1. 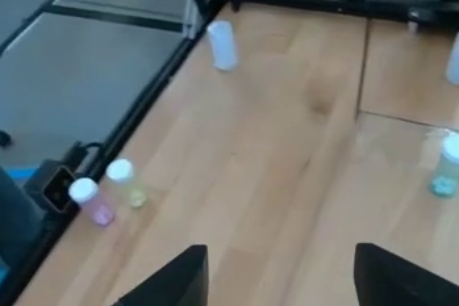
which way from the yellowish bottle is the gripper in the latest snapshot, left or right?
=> right
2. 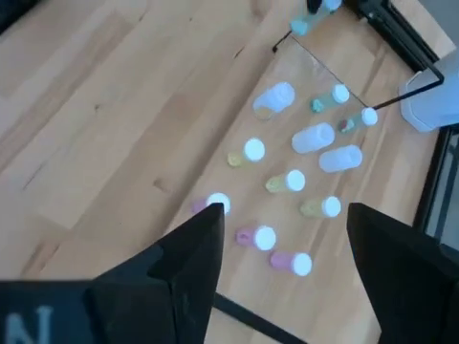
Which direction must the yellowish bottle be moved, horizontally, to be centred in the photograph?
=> left
